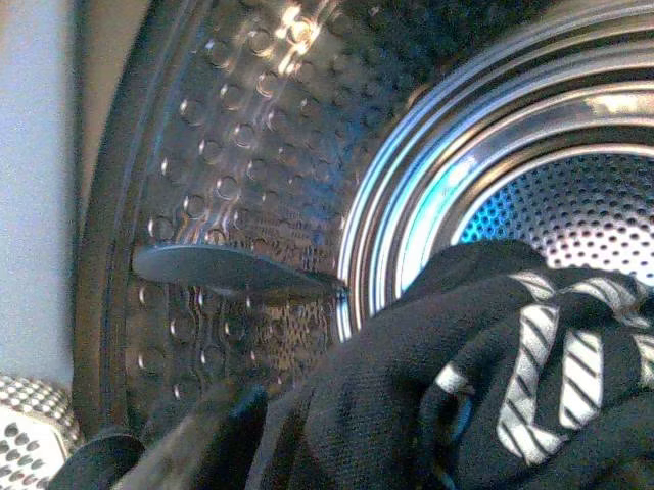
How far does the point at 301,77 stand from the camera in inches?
17.15

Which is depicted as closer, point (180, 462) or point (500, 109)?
point (180, 462)

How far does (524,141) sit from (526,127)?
0.02 metres

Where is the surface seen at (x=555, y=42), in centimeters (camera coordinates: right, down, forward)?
(24.9, -22.1, 44.9)

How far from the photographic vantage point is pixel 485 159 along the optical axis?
0.52 meters

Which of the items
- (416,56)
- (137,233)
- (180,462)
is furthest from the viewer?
(416,56)

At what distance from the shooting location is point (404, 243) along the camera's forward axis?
546mm

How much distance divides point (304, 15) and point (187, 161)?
178 mm

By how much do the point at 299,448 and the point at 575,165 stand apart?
506 mm

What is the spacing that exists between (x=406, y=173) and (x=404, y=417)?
48.6cm

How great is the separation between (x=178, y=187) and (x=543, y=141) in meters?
0.41

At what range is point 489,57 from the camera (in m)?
0.47

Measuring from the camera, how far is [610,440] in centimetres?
6.2

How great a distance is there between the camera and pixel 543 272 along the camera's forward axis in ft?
0.28

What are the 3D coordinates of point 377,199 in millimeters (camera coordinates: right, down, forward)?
(65, -57, 544)

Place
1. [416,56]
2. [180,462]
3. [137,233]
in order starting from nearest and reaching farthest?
[180,462] → [137,233] → [416,56]

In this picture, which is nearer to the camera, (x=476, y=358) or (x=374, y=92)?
(x=476, y=358)

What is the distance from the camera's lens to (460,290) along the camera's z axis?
0.271 ft

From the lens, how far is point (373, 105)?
0.51 metres

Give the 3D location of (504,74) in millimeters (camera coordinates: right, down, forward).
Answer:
(208, -200, 483)

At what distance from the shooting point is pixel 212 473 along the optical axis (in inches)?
2.40
